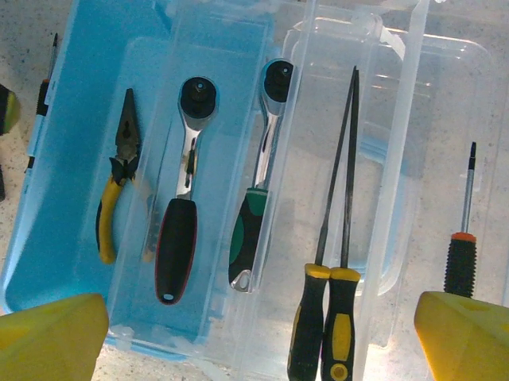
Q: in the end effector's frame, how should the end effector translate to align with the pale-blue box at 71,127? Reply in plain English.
Lining up the fingers on the pale-blue box at 71,127 means moving them 15.2cm to the left and 0.9cm up.

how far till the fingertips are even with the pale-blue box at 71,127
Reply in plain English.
The approach depth from the fingertips to the pale-blue box at 71,127 is about 18.1cm.

